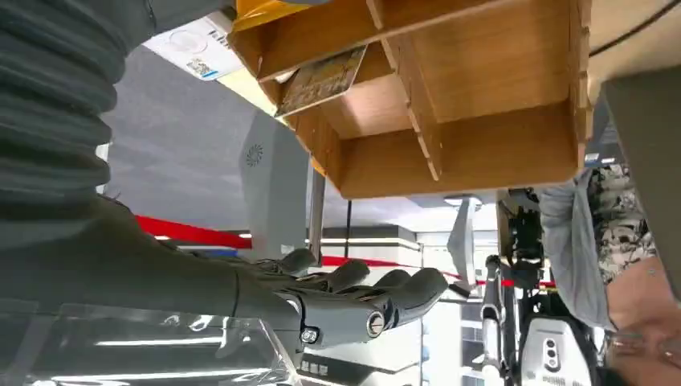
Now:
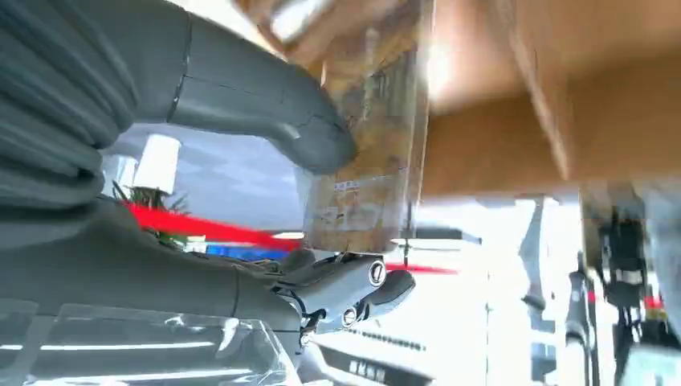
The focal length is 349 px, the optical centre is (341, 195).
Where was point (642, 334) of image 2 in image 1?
[540, 308]
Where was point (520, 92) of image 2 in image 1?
[409, 126]
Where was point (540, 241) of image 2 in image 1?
[466, 235]
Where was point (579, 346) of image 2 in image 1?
[493, 323]
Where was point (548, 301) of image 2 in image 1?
[472, 288]
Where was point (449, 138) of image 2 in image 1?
[367, 154]
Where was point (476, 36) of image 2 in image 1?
[379, 94]
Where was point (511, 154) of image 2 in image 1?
[402, 166]
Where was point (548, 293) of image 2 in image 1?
[472, 280]
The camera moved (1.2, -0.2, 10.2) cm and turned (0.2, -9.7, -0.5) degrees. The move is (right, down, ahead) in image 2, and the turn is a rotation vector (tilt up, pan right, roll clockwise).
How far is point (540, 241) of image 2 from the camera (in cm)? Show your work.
In image 1: (466, 235)
Lens distortion: small
Without the rotation = (466, 235) rotated by (-0.2, 9.7, 0.5) degrees = (537, 241)
Shift in x = 537 − 540 = -3 px, too small to triangulate
Depth ≈ 356.3 cm
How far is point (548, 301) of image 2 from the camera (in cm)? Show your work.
In image 1: (472, 288)
Lens distortion: small
Without the rotation = (472, 288) rotated by (-0.2, 9.7, 0.5) degrees = (544, 299)
Shift in x = 544 − 548 = -4 px, too small to triangulate
Depth ≈ 339.3 cm
